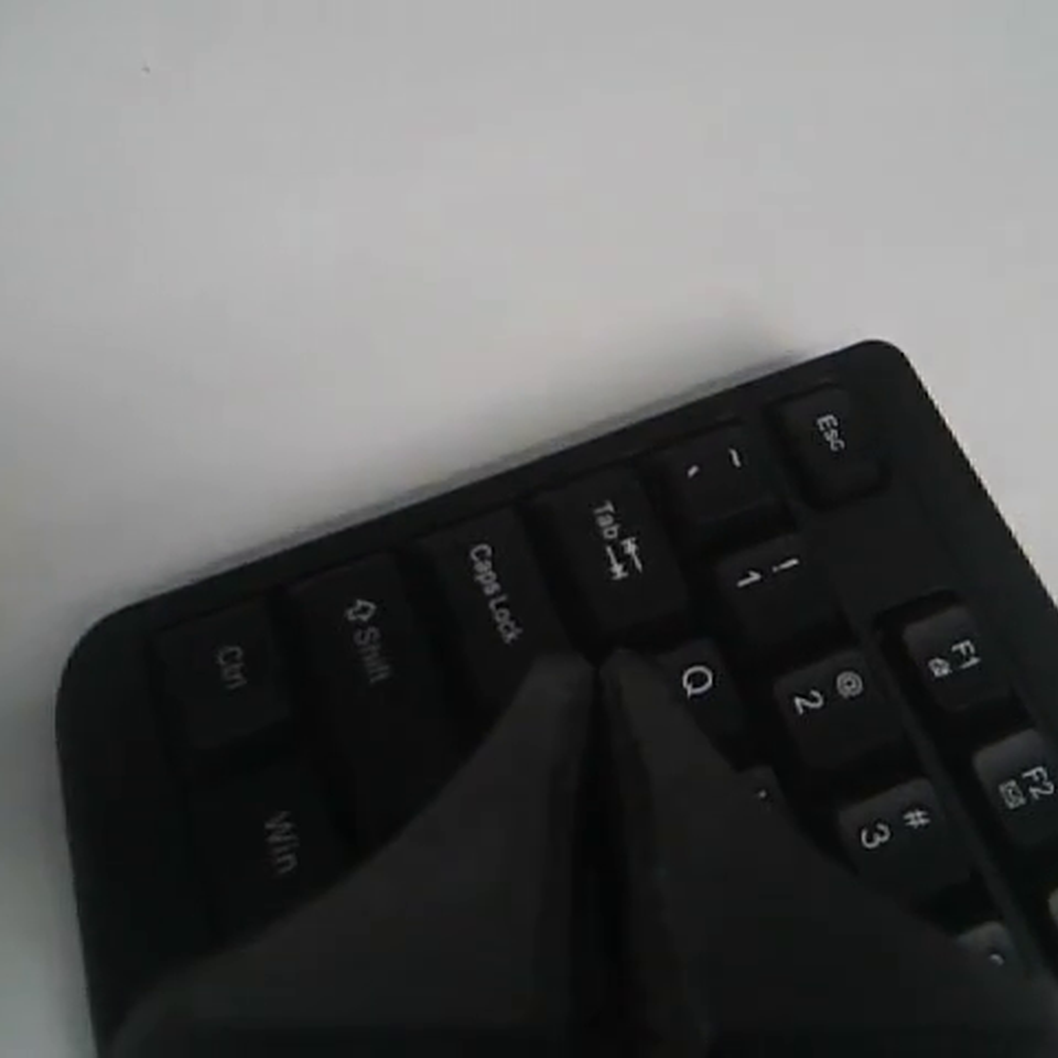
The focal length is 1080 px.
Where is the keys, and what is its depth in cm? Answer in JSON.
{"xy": [823, 708], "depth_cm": 15.1}
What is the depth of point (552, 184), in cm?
21.2
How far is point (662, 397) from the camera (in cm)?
19.5
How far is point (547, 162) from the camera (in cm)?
21.4
